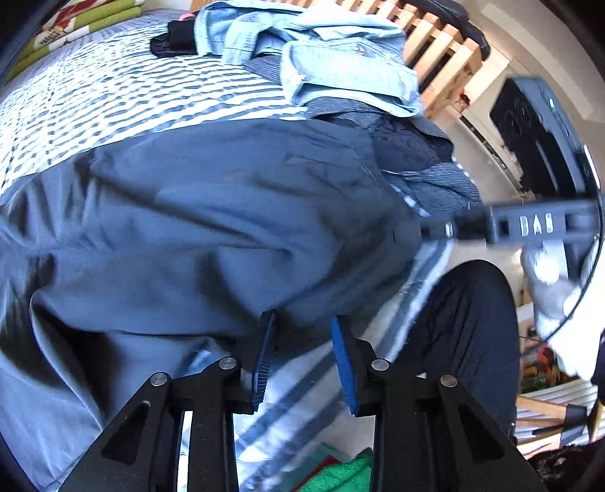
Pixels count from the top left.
Pixel (333, 108) sits 21.4cm from the camera.
Pixel (180, 302) sits 10.5cm from the camera.
Pixel (278, 384) sits 11.8cm from the camera.
Pixel (113, 241) sits 10.9cm from the camera.
Pixel (187, 273) sits 11.0cm from the camera.
Pixel (321, 324) sits 13.2cm from the camera.
The vector from pixel (306, 287) to pixel (278, 384) has a length of 5.8cm.
